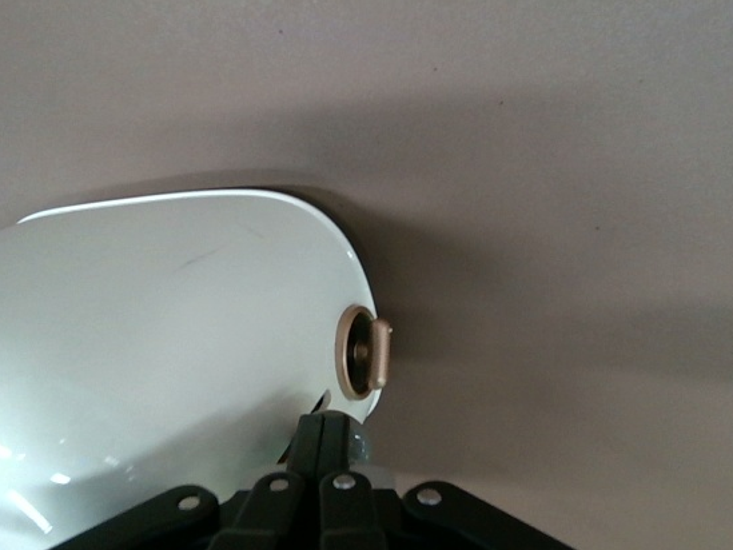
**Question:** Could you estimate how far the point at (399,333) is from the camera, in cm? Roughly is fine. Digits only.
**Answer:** 25

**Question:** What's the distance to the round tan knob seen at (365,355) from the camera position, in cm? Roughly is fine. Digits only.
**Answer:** 21

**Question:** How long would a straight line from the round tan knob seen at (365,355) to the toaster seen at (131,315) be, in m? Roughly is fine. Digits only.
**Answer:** 0.09

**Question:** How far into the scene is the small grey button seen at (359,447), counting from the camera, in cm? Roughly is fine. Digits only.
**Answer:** 14

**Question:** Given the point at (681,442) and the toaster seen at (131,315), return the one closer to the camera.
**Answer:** toaster seen at (131,315)

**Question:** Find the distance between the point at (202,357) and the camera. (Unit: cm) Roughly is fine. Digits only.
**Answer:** 15

